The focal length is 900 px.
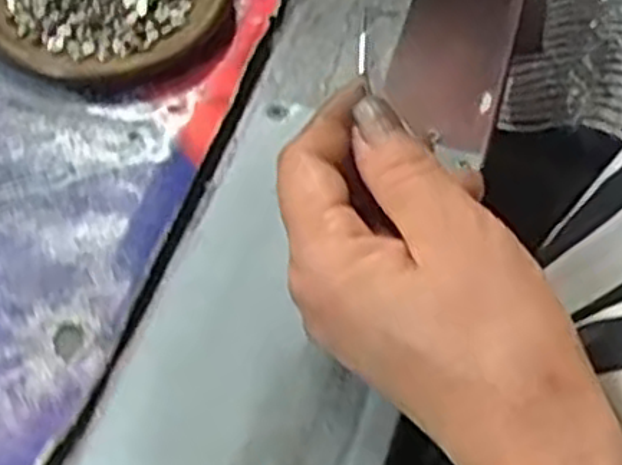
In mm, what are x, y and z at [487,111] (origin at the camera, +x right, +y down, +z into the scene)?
(75, -52, 392)

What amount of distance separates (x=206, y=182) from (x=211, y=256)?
3.6cm

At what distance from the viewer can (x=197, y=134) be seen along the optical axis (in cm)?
36.9

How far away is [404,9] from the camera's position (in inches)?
16.95

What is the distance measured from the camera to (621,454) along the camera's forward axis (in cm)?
22.7

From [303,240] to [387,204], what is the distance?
28 mm

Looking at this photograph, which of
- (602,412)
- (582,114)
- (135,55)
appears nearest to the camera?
(602,412)

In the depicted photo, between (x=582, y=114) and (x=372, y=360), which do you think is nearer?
(x=372, y=360)

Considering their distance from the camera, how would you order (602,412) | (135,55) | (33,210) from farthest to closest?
1. (135,55)
2. (33,210)
3. (602,412)

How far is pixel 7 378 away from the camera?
0.309m

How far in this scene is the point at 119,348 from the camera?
12.52 inches

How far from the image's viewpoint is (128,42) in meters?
0.389

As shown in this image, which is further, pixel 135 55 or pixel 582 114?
pixel 582 114

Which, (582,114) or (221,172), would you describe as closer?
(221,172)

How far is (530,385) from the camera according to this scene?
23.0 cm

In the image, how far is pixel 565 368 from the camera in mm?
232

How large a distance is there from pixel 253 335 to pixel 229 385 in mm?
21

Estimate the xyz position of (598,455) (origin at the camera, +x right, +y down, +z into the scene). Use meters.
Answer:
(0.069, 0.054, 0.226)

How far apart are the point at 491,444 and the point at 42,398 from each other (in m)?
0.157

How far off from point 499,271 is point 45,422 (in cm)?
16.0

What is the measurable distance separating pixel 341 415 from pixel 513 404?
8.6 cm

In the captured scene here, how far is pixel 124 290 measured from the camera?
1.082 ft

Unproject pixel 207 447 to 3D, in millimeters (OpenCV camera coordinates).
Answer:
(-35, 71, 298)
